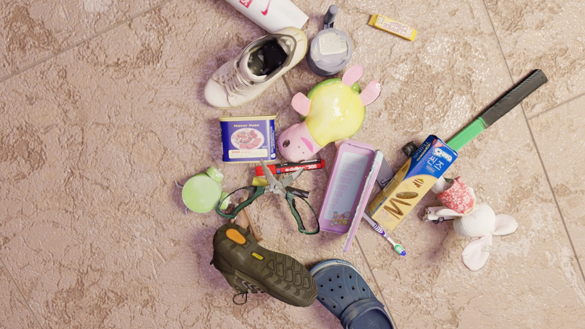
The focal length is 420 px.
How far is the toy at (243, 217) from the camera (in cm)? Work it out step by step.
Edges: (239, 198), (258, 242)
Actual span ≈ 10.3 cm
Apparent span = √((258 − 239)² + (242 − 198)²) = 48 px
Depth = focal length × actual span ÷ apparent span = 420 × 10.3 ÷ 48 = 90.1 cm
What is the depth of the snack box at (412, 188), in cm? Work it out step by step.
Edges: (447, 144), (377, 222)
Actual span ≈ 21.1 cm
Apparent span = √((447 − 377)² + (222 − 144)²) = 105 px
Depth = focal length × actual span ÷ apparent span = 420 × 21.1 ÷ 105 = 84.4 cm
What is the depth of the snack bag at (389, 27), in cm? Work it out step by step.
Edges: (370, 18), (416, 35)
Actual span ≈ 9.9 cm
Apparent span = √((416 − 370)² + (35 − 18)²) = 49 px
Depth = focal length × actual span ÷ apparent span = 420 × 9.9 ÷ 49 = 84.9 cm
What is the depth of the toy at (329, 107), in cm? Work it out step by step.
Edges: (277, 139), (380, 88)
Actual span ≈ 23.0 cm
Apparent span = √((380 − 277)² + (139 − 88)²) = 115 px
Depth = focal length × actual span ÷ apparent span = 420 × 23.0 ÷ 115 = 84.0 cm
